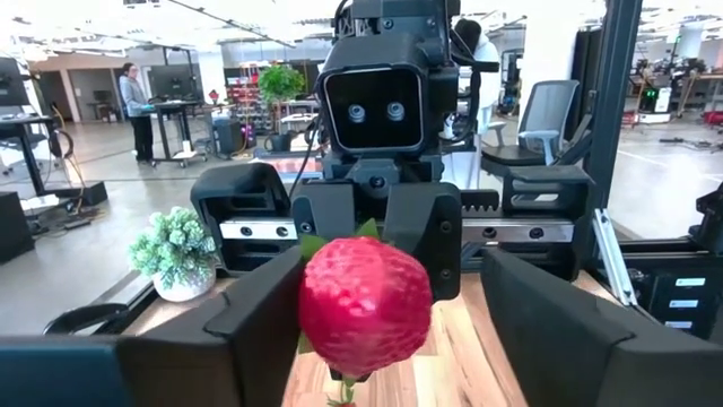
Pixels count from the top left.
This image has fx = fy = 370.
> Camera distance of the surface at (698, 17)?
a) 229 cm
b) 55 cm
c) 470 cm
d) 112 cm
c) 470 cm
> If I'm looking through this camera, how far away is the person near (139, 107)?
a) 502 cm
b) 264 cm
a) 502 cm
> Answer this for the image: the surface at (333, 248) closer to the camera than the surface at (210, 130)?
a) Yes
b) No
a) Yes
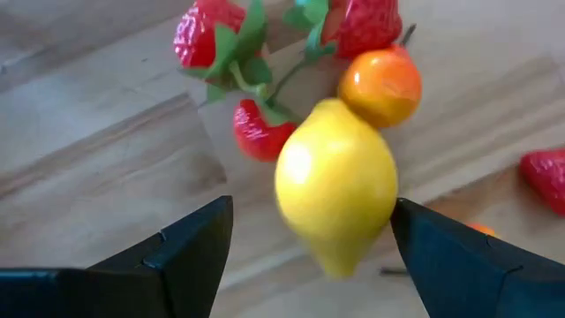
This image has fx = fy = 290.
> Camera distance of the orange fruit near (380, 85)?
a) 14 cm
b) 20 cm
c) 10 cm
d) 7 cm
c) 10 cm
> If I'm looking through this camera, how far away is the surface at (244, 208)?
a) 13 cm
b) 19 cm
a) 13 cm
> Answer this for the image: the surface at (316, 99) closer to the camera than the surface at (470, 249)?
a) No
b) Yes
a) No
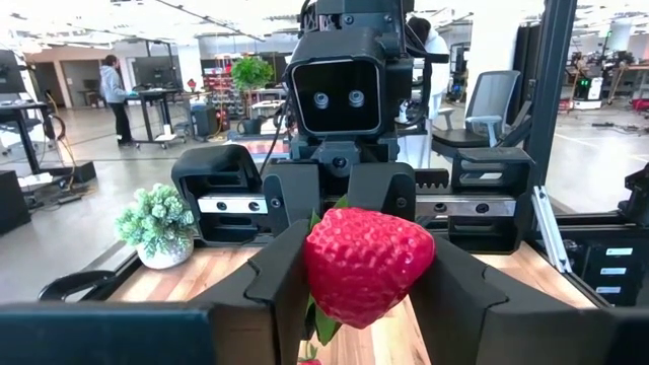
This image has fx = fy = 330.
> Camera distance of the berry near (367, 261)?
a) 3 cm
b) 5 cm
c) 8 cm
c) 8 cm
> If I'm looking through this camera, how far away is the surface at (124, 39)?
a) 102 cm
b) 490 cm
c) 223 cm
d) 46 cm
b) 490 cm
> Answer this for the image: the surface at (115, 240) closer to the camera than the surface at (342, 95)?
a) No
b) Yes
a) No
